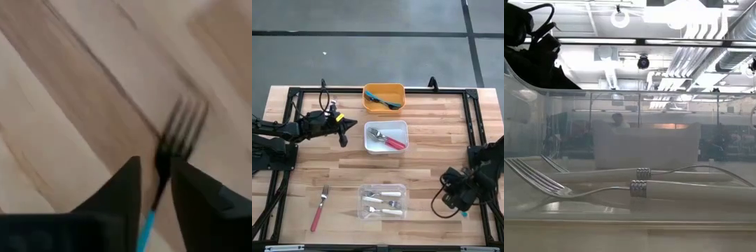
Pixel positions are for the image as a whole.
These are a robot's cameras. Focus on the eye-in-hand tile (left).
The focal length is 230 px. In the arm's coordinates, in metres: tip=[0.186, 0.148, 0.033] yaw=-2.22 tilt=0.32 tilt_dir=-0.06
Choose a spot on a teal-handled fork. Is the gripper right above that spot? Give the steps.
Teal-handled fork: at (178, 137)
Going straight down, the gripper lands at: (164, 148)
Error right in the image ≈ 0.009 m
Error up in the image ≈ 0.007 m
Image right, in the arm's axes = (cos(yaw), sin(yaw)) = (cos(-2.22), sin(-2.22)) = (-0.605, -0.797)
Image up, in the arm's axes = (-sin(yaw), cos(yaw)) = (0.797, -0.605)
Move = error right × image right + error up × image up = 0.009 × (-0.605, -0.797) + 0.007 × (0.797, -0.605) = (0.000, -0.011) m
Goal = tip + move = (0.186, 0.148) + (0.000, -0.011) = (0.186, 0.137) m
Length of the move = √(0.000² + (-0.011)²) = 0.011 m
Lined up (within 0.02 m)? 0.011 < 0.02, so yes
